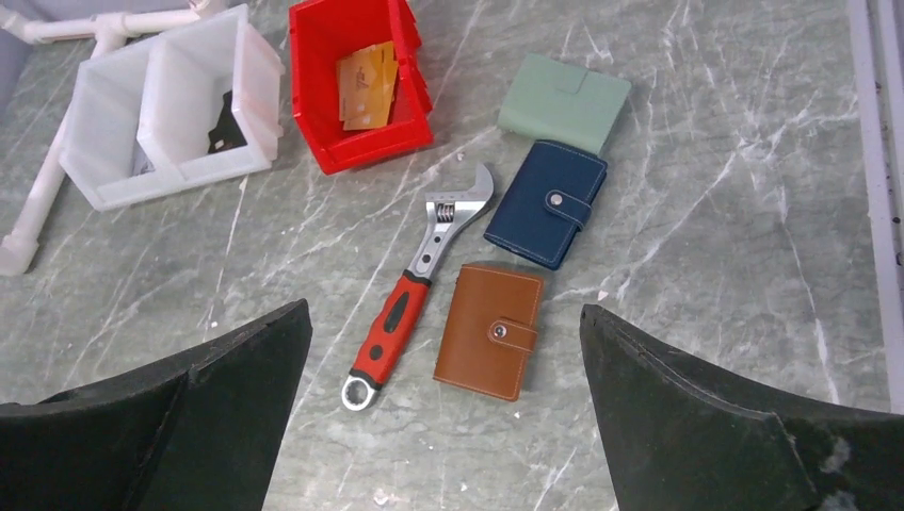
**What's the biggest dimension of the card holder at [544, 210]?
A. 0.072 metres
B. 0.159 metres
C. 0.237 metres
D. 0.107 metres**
D.

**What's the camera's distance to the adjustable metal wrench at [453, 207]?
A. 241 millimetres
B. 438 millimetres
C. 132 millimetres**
B.

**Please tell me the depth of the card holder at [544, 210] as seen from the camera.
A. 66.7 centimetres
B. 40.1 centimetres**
B.

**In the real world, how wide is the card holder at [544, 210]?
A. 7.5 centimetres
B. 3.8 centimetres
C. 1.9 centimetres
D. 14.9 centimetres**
A.

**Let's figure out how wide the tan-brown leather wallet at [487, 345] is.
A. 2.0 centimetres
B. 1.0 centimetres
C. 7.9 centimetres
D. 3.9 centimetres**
C.

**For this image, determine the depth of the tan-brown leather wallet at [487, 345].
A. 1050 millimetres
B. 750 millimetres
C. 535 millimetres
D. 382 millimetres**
D.

